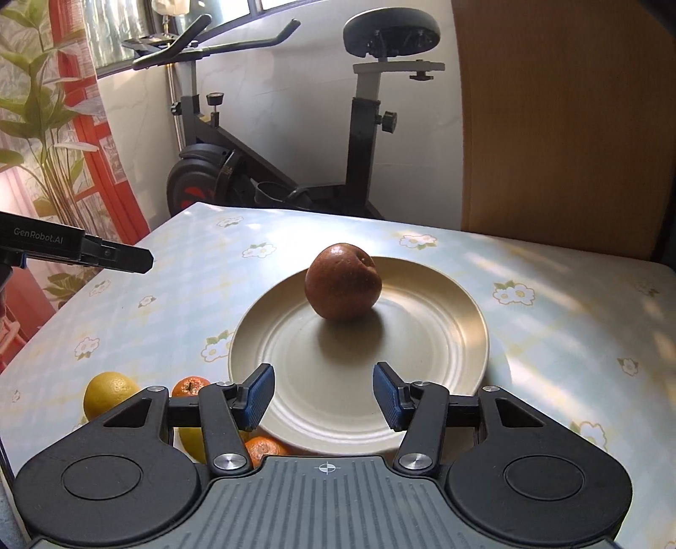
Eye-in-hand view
If you measured straight from the red apple at pixel x=343, y=281 to the lemon at pixel x=109, y=390 with a ruler, what would you get in mm? A rough figure will do. Return JSON.

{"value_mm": 200}

Find the true width of the red apple. Use mm. A rough figure will do. Return JSON.

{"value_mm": 59}

What's the range from the camera to the red apple in mm? A rough figure will do. Return JSON.

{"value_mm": 239}

What's the camera's distance to the beige plate in mm? A rough figure will do. Return JSON.

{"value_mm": 235}

